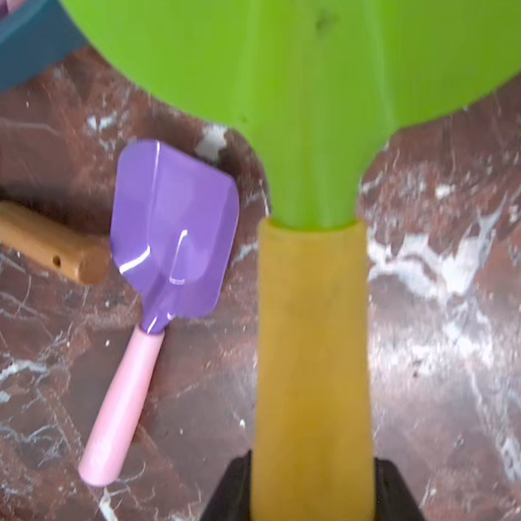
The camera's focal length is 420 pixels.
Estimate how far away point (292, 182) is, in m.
0.067
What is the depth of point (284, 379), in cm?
6.9
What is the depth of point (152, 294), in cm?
24.2
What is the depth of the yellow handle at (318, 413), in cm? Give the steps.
True size: about 2.0 cm
Opposite edges: (255, 413), (370, 413)
Size in pixels = 370 - 255 = 115 px
Depth = focal length * true size / size in pixels = 420 * 2.0 / 115 = 7.3 cm
